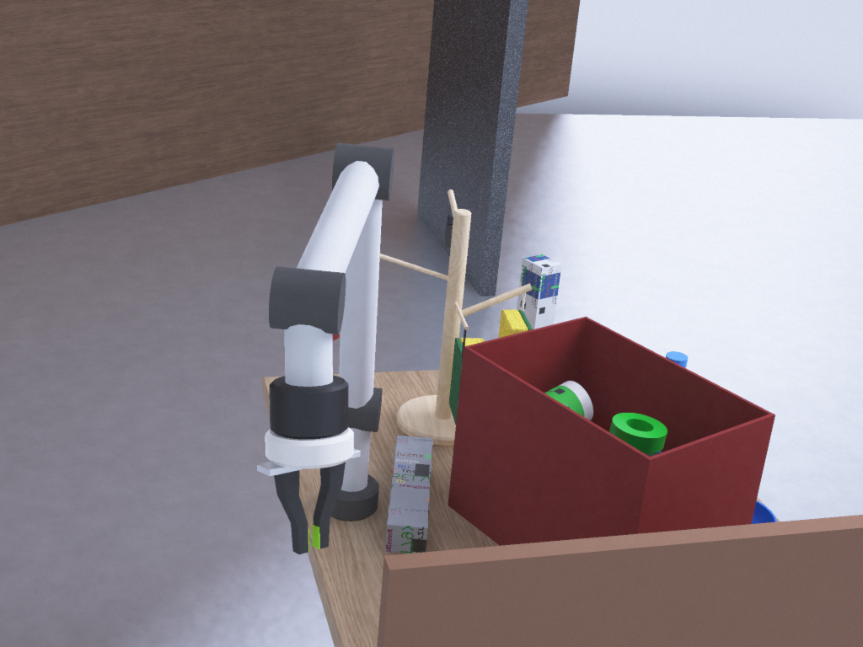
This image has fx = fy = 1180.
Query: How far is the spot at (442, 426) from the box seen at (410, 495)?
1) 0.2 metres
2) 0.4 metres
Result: 1
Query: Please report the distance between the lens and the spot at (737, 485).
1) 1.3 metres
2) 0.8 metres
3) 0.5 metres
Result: 1
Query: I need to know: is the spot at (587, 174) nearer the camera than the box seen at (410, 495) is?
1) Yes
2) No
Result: 2
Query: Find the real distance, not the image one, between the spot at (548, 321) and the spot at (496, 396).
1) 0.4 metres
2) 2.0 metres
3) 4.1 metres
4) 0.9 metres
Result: 1
